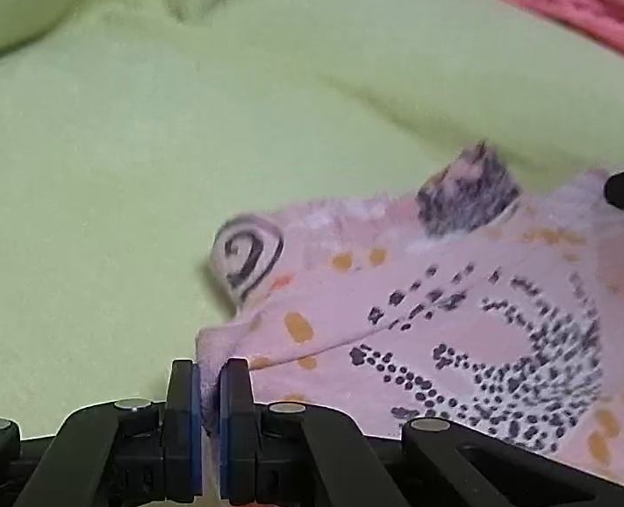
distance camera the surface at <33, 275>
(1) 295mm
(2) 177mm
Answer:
(1)
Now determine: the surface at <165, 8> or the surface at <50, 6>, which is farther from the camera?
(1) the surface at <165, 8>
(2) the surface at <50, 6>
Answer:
(1)
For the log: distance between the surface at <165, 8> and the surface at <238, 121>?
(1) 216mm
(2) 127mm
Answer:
(1)
